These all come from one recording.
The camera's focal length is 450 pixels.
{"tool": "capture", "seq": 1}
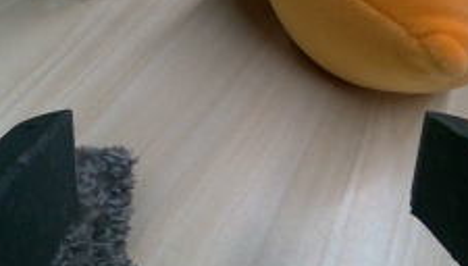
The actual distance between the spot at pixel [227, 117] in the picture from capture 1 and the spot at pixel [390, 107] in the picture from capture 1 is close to 3.3 inches.
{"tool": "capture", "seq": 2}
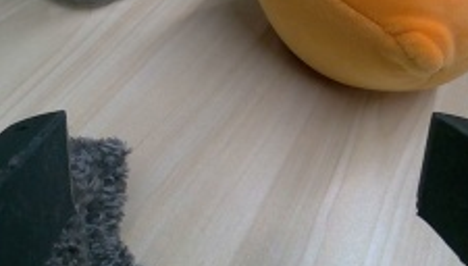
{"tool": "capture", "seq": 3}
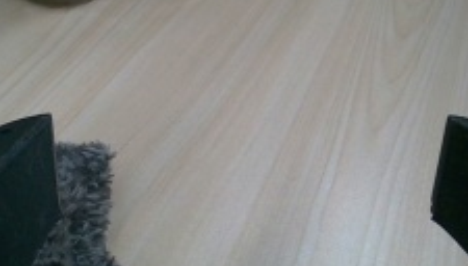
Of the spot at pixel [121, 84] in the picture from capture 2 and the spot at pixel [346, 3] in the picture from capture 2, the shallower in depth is the spot at pixel [346, 3] in the picture from capture 2.
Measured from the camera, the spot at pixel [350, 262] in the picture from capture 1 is 6.9 inches away.
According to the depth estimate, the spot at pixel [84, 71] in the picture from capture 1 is 7.8 inches from the camera.
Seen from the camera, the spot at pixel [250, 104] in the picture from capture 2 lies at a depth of 8.6 inches.
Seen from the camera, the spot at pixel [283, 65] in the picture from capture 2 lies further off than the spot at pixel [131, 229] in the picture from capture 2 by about 2.8 inches.
